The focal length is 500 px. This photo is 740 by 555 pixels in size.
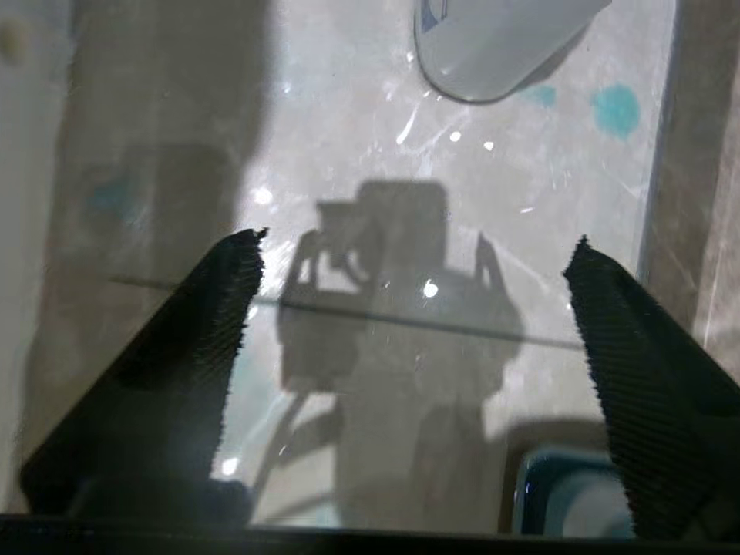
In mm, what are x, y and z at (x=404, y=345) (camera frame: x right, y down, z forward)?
(19, 37, 269)

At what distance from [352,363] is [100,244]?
0.466ft

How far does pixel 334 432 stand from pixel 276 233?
11.1cm

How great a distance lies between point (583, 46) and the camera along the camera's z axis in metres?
0.269

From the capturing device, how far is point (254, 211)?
0.256 m

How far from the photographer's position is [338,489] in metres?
0.268

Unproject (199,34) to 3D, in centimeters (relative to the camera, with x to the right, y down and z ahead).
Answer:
(-8.6, -12.2, 24.6)

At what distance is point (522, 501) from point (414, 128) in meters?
0.199

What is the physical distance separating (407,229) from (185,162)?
119 millimetres

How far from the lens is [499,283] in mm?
273

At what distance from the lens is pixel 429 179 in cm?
26.5

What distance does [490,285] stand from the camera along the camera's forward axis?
27.2cm

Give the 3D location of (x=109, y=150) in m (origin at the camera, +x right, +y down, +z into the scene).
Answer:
(-0.130, -0.063, 0.245)

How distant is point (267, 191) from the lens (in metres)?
0.256

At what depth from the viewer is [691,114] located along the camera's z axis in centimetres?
25.7

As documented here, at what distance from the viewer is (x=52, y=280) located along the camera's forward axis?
0.246 m

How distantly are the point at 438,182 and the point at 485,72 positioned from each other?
6.1cm

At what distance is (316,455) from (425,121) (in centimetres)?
18.8
